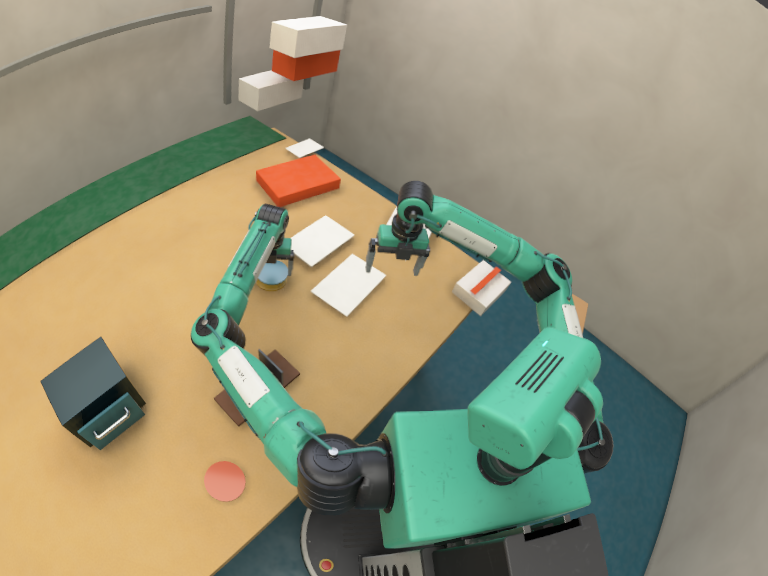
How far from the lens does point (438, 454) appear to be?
546 millimetres

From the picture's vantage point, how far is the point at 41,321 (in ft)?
2.97

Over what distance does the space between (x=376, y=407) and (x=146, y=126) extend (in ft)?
5.99

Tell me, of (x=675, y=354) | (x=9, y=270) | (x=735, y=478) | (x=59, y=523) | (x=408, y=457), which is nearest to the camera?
(x=408, y=457)

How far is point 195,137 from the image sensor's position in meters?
1.62

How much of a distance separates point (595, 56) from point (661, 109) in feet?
1.35

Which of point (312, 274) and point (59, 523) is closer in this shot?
point (59, 523)

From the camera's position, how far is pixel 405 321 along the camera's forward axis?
3.992 ft

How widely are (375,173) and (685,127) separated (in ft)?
6.95

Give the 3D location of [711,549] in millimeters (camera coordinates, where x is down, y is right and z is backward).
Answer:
(1198, 1501, -1086)

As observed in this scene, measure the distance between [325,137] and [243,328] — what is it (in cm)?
234.4

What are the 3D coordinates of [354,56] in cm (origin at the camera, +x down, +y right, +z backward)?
(-159.2, -20.3, -240.7)

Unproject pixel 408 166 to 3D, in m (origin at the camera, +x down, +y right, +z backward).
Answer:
(-0.843, 0.170, -2.663)

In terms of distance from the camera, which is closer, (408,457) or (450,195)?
(408,457)

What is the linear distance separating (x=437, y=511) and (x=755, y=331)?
2330 millimetres

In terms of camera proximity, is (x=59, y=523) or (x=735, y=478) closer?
(x=59, y=523)

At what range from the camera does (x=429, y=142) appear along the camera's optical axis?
2.45m

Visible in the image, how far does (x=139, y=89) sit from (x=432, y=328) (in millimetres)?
1779

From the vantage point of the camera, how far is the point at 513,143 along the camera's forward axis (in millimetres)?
2087

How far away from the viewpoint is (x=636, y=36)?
1330 mm

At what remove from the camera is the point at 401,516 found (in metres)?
0.50

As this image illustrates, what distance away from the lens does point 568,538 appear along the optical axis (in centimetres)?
39.3

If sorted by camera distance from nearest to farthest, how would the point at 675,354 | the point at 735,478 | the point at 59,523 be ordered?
the point at 59,523 → the point at 735,478 → the point at 675,354
